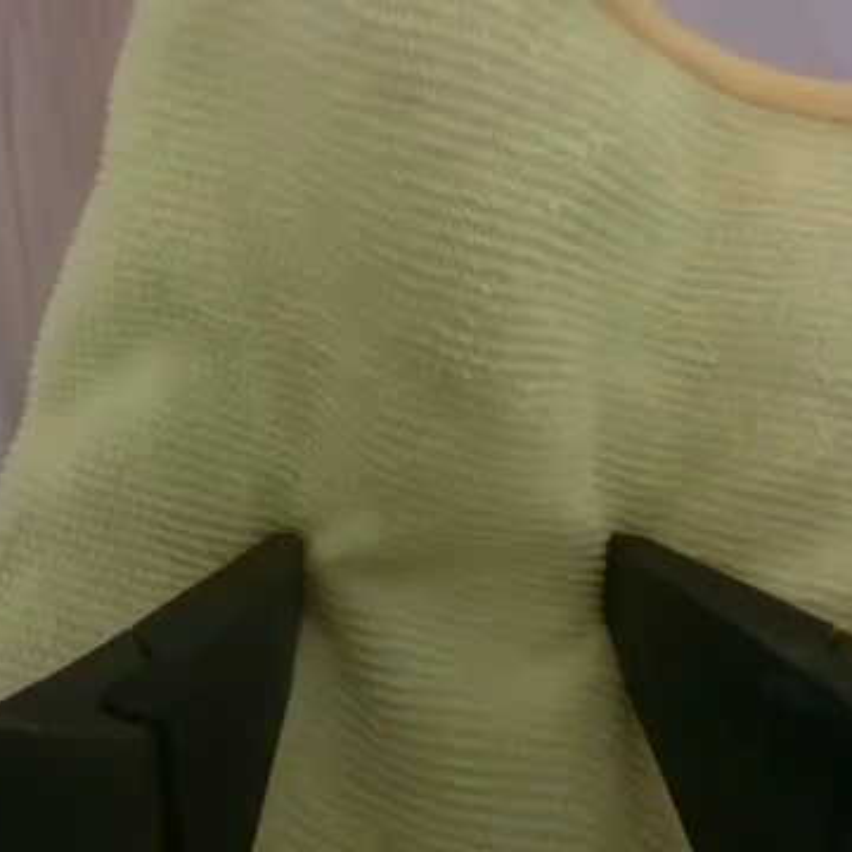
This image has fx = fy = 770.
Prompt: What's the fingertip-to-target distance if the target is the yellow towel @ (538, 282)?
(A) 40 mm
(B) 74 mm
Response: A

